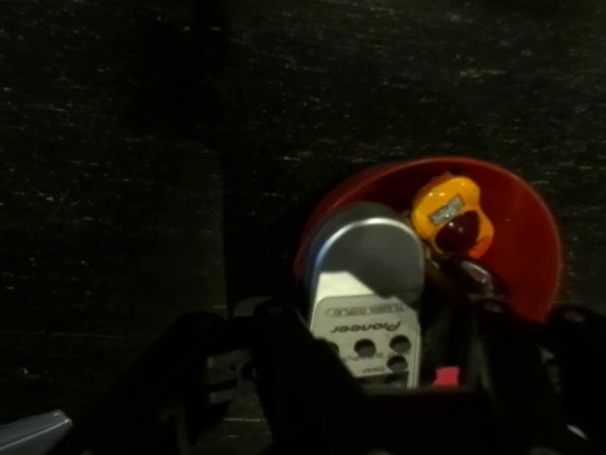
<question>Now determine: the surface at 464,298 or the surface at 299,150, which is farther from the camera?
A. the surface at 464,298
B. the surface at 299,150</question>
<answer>B. the surface at 299,150</answer>
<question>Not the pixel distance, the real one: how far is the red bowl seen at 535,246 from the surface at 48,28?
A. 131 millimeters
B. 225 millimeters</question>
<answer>B. 225 millimeters</answer>
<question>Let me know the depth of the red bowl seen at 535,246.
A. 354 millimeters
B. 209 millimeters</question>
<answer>B. 209 millimeters</answer>
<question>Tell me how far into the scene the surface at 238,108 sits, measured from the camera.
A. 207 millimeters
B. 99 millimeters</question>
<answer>A. 207 millimeters</answer>
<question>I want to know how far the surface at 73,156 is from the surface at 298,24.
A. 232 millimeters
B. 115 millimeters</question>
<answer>B. 115 millimeters</answer>
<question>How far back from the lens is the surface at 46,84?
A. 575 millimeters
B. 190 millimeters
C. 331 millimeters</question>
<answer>B. 190 millimeters</answer>
